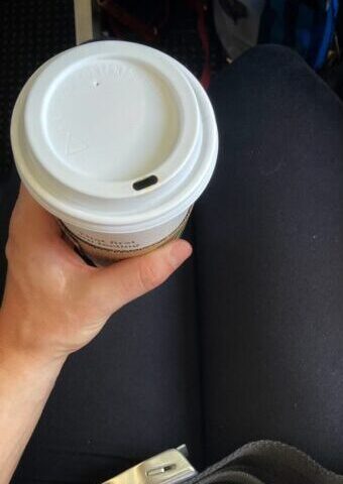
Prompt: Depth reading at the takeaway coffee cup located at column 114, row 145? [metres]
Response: Seen from the camera, the takeaway coffee cup located at column 114, row 145 lies at a depth of 0.389 m.

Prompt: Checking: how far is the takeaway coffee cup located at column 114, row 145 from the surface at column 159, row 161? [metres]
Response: The direct distance between the takeaway coffee cup located at column 114, row 145 and the surface at column 159, row 161 works out to 0.021 m.

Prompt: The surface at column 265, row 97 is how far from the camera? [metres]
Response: The range from the camera to the surface at column 265, row 97 is 0.568 m.

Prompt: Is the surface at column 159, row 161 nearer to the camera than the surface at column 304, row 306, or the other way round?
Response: Looking at the surface at column 304, row 306 and the surface at column 159, row 161, what sits nearer the lens is the surface at column 159, row 161.

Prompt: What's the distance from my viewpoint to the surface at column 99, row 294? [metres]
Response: The depth of the surface at column 99, row 294 is 0.458 m.

